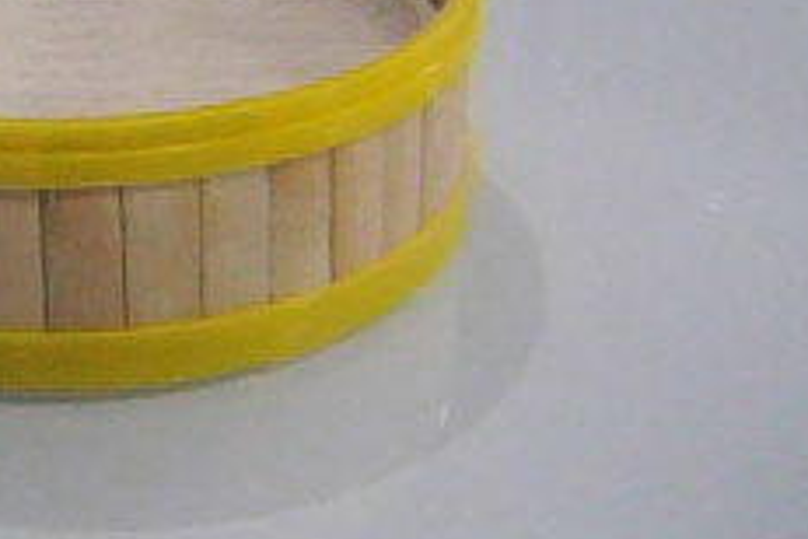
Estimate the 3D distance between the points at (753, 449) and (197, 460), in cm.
12.6
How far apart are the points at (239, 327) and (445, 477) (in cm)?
5.8
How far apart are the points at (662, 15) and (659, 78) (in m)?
0.055
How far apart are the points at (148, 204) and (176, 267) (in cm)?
1.7
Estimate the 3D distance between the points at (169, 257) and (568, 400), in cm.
10.1
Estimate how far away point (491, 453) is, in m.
0.386
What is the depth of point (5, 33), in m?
0.530
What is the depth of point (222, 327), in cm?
40.1
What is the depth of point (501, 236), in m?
0.476
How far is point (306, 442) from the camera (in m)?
0.392
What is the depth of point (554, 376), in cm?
41.5
